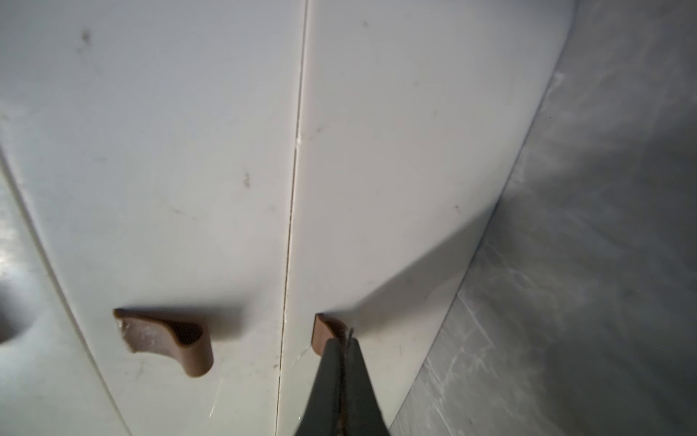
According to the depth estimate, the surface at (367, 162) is 7.8 centimetres from the camera.
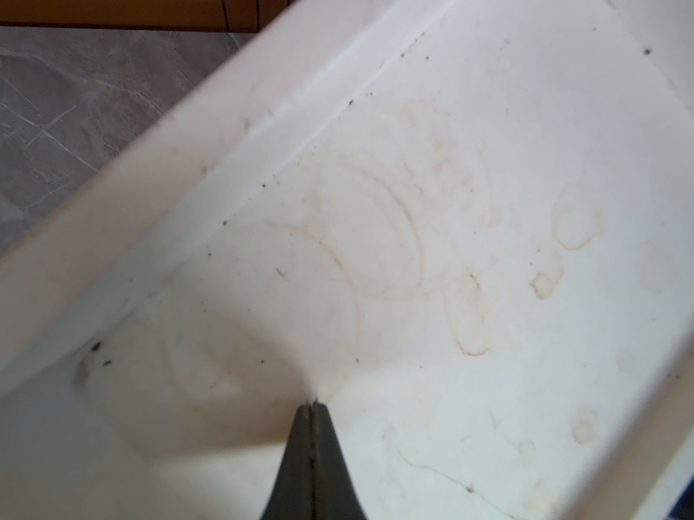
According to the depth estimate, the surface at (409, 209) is 10.7 centimetres from the camera.
